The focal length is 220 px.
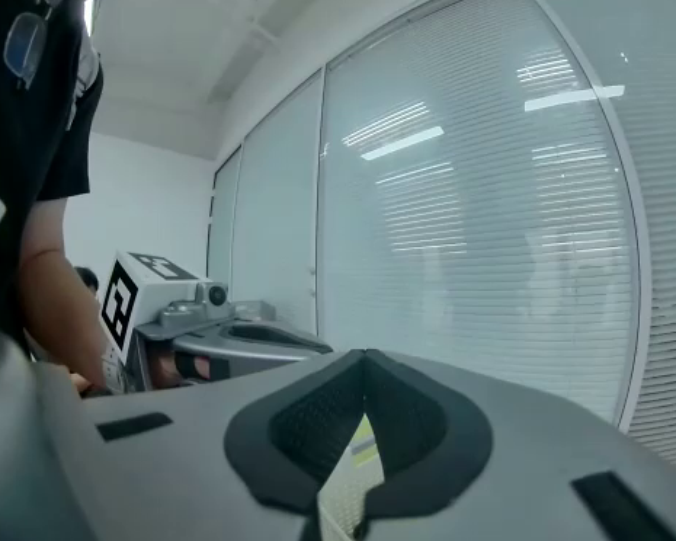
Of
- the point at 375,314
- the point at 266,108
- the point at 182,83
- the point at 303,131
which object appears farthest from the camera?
the point at 182,83

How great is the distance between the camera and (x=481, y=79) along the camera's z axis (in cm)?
45.7

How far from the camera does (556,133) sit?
1.124 feet

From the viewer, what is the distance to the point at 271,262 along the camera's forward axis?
1.282m

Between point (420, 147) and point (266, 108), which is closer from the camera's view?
point (420, 147)

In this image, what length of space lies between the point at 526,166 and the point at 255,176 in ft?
5.256

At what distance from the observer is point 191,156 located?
2.203 metres

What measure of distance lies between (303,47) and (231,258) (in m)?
1.750

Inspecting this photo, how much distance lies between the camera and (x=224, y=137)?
2.167 meters

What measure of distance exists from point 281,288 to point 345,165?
0.724 metres

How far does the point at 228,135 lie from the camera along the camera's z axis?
2.055 metres

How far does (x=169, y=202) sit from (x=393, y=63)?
8.539 ft

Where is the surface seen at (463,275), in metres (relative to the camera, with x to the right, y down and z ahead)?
(0.358, 0.022, 0.576)

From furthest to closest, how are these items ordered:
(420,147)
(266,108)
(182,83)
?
(182,83)
(266,108)
(420,147)

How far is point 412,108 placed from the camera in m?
0.647

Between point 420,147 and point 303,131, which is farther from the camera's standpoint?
point 303,131

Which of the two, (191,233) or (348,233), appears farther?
(191,233)

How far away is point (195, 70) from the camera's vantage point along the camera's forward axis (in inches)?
69.51

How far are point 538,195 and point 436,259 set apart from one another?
0.343m

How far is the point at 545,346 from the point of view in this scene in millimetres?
419

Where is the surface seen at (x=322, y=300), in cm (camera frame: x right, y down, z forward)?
(-7.2, 13.3, 98.6)

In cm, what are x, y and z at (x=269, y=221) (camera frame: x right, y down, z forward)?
(-41.9, -28.8, 129.8)

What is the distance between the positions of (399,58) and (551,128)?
2.309 ft
